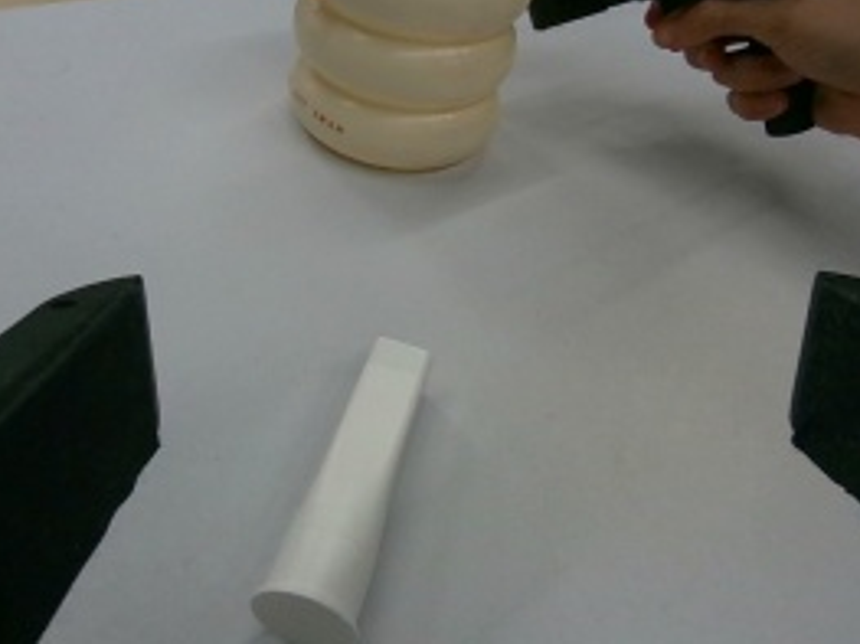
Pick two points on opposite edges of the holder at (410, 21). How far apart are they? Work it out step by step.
True size ≈ 9.6 cm
Opposite edges: (300, 2), (511, 62)
Size in the image = √((511 - 300)² + (62 - 2)²) = 219 px
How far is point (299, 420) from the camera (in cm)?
23.0
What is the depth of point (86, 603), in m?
0.18
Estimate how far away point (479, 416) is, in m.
0.24
